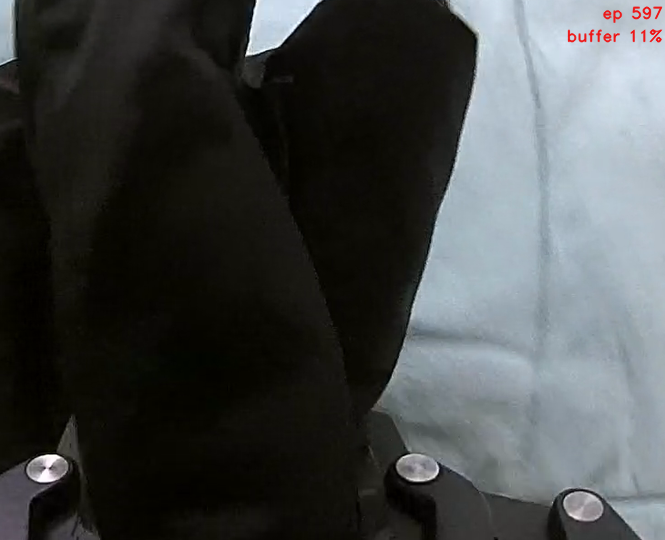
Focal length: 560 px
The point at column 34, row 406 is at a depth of 16.7 cm.
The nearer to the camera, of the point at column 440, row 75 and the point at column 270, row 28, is the point at column 440, row 75.
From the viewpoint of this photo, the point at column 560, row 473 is 22.6 cm away.
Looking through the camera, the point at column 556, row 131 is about 26.4 cm away.
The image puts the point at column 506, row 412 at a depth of 24.2 cm.
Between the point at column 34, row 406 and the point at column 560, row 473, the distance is 21.6 cm.
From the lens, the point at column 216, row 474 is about 7.9 cm away.
